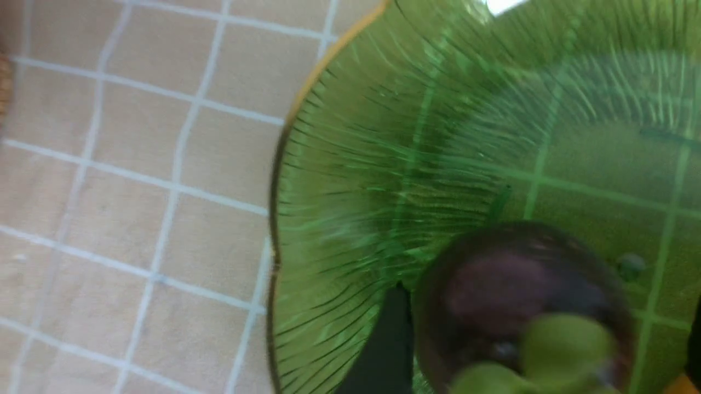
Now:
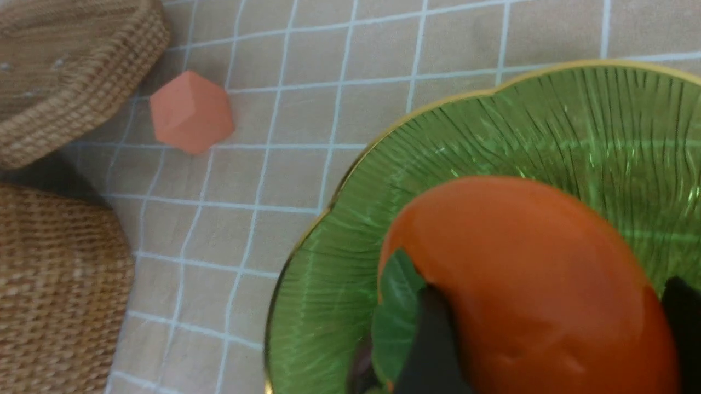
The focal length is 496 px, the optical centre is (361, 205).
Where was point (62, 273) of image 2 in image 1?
out of view
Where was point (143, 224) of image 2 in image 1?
[36, 21]
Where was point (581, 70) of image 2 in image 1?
out of view
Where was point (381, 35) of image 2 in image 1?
out of view
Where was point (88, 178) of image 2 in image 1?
out of view
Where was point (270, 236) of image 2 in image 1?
[250, 62]
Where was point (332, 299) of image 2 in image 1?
[361, 145]
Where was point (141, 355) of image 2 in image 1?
[19, 204]
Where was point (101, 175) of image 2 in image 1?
out of view
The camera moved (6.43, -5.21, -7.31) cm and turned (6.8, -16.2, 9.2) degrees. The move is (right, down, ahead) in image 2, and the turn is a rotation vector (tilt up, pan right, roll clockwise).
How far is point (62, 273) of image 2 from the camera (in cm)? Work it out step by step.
Match in image 1: out of view, so can't triangulate
Depth ≈ 30.8 cm
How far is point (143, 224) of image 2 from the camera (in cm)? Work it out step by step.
Match in image 1: (36, 21)
Lens distortion: small
Corrected for the turn = (36, 21) rotated by (-6.8, 16.2, -9.2) degrees = (199, 140)
Disparity in y = 140 - 224 = -84 px
Pixels from centre = 140 - 205 = -65 px
Depth = (focal length * move down - pixels from centre * move ahead) / disparity = (496 * (-5.21) - (-65) * (-7.31)) / (-84) = (-2584.16 - 475.15) / (-84) = -3059.31 / (-84) = 36.4 cm
